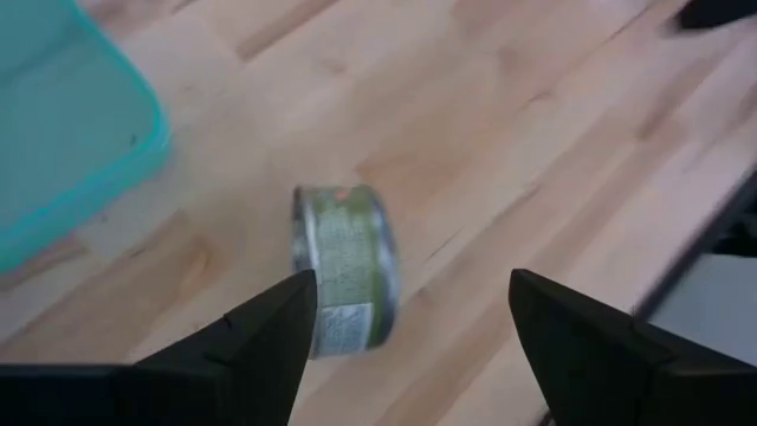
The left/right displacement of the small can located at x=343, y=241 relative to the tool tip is 2.6 cm left.
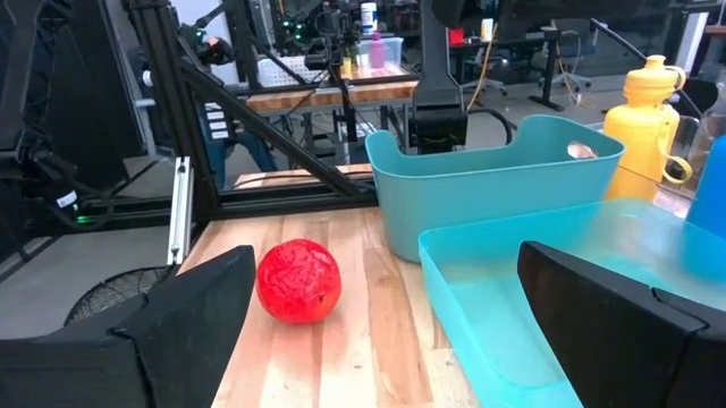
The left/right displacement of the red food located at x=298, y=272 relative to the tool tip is 6.5 cm left.
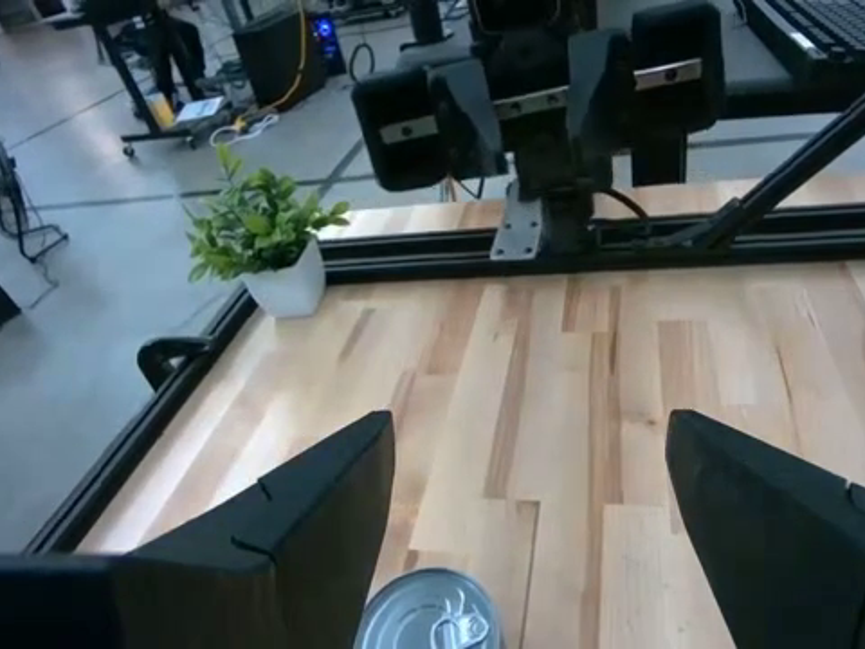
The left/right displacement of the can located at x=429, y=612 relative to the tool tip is 4.0 cm left.
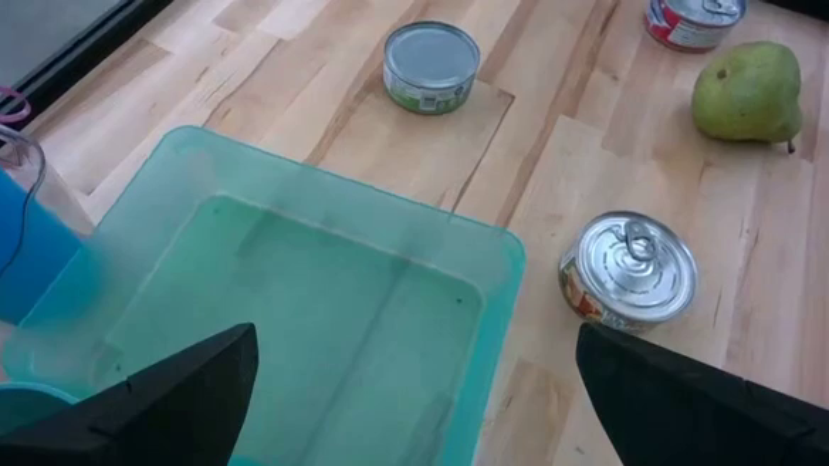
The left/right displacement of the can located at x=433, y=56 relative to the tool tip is 3.7 cm right.
